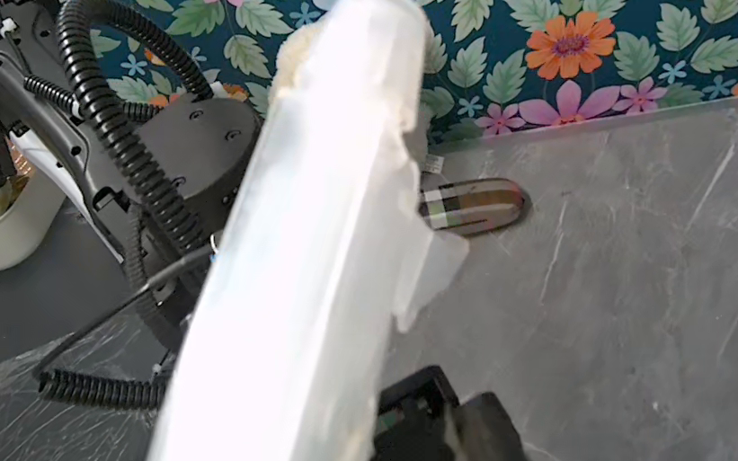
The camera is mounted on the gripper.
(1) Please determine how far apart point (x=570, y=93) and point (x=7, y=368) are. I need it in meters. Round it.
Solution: 0.72
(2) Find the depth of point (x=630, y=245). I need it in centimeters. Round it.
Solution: 65
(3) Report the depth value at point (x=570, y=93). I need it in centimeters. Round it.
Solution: 77
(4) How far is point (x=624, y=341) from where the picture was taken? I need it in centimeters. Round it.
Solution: 60
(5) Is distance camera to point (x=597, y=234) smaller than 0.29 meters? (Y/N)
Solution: N
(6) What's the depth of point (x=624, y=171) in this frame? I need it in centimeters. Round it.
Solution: 71
